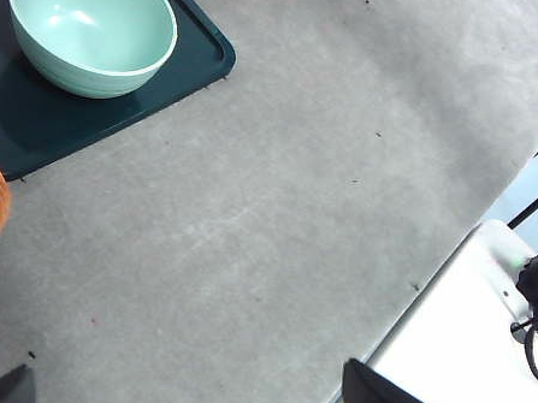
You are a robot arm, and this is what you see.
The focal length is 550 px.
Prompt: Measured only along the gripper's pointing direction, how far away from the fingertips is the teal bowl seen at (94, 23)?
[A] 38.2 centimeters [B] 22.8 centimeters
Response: [A]

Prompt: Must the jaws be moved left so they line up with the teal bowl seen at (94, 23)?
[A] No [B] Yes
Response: [B]

